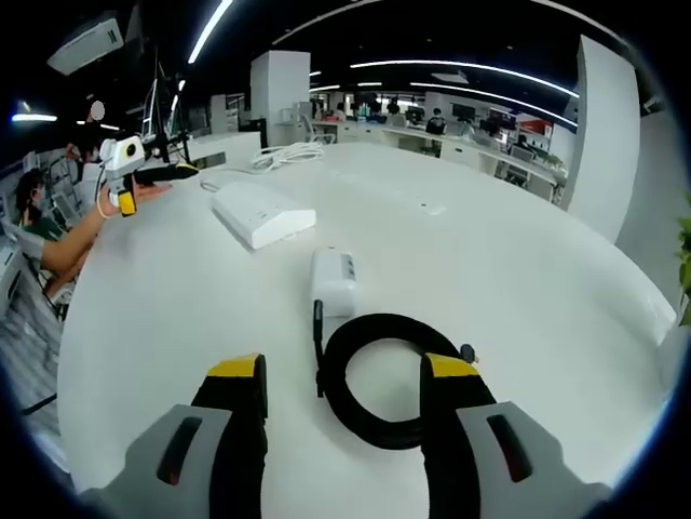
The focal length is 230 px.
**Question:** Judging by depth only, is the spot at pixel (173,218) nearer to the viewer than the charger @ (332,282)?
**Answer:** Nope

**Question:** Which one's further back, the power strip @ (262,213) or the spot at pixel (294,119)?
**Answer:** The spot at pixel (294,119) is further away.

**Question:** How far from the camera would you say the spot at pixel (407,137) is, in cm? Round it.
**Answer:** 262 cm, roughly.

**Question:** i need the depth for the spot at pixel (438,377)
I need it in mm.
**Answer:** The depth is 80 mm.

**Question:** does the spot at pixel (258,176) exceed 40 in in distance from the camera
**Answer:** Nope

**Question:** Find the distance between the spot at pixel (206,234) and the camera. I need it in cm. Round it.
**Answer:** Its depth is about 29 cm.

